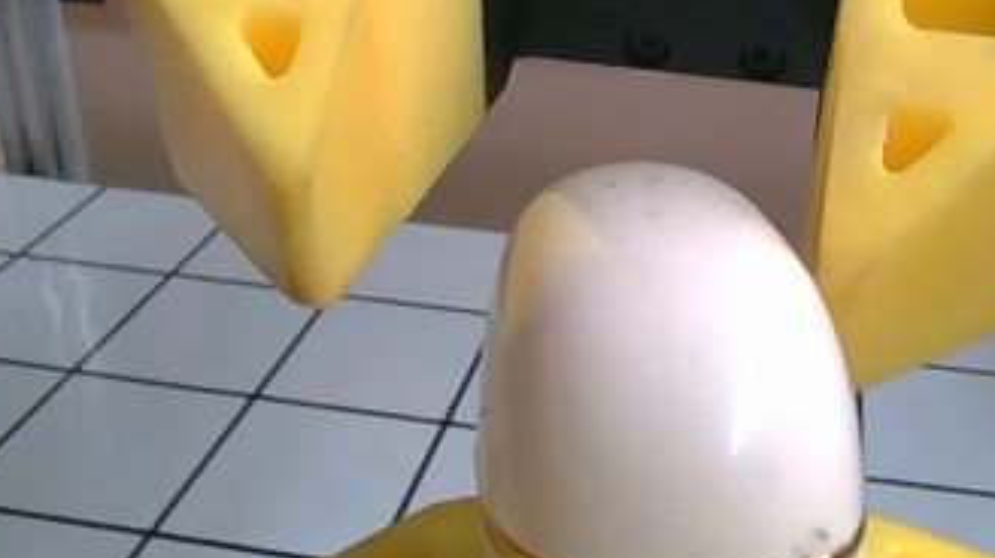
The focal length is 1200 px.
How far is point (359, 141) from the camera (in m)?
0.098
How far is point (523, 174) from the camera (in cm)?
81.4
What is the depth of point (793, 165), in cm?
78.2
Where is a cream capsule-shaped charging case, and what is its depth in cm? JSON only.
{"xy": [671, 450], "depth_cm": 6.1}
